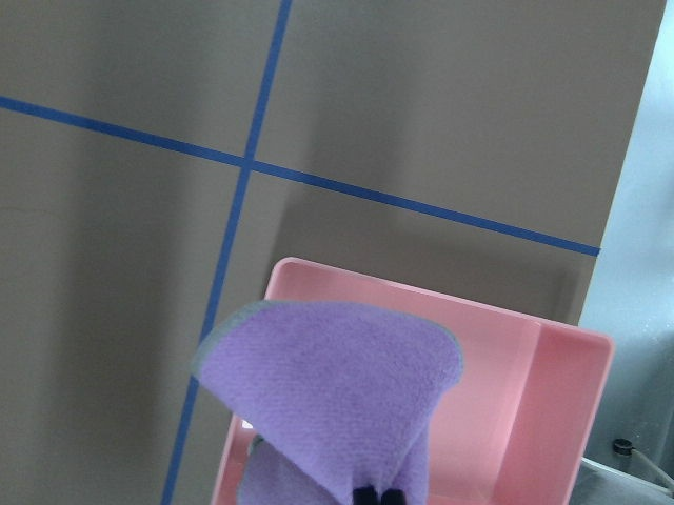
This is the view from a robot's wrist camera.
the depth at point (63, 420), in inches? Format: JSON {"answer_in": 19.2}
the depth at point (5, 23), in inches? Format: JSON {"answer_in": 17.2}
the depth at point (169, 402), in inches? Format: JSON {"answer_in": 19.9}
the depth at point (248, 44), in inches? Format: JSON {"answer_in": 18.7}
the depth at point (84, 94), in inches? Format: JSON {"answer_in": 17.8}
